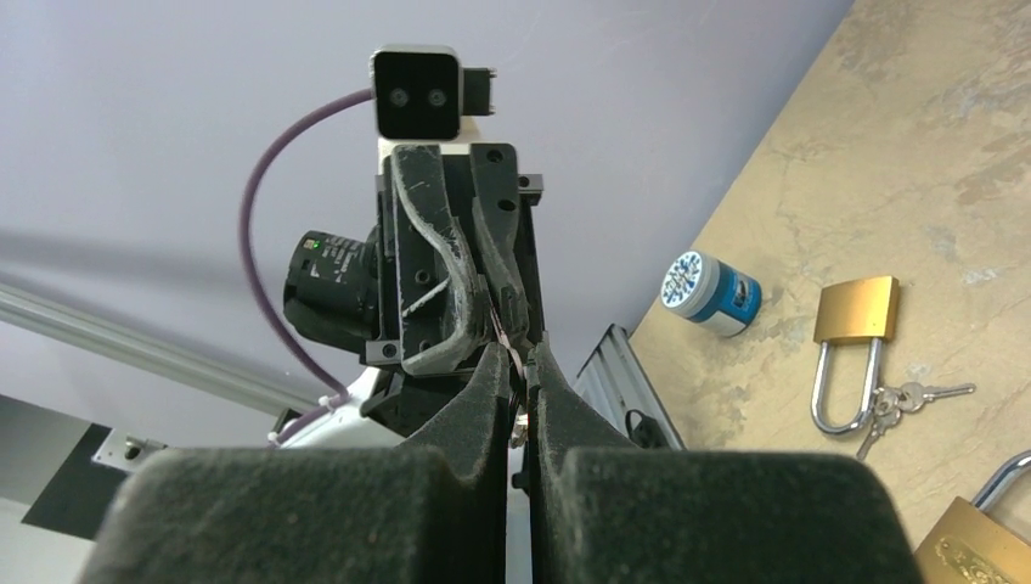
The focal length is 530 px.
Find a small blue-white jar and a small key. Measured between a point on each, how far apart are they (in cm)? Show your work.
Small blue-white jar: pixel (710, 292), depth ~ 47.6 cm
Small key: pixel (914, 394), depth ~ 32.8 cm
Offset in the image plane ~ 10.2 cm
Depth offset = 47.6 - 32.8 = 14.8 cm
Distance = sqrt(offset in the image plane**2 + depth offset**2) = sqrt(10.2**2 + 14.8**2) = 18.0 cm
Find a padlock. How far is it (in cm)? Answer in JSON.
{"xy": [972, 550], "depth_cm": 25.9}
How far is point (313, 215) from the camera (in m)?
0.64
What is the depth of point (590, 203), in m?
0.66
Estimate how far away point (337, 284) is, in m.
0.29
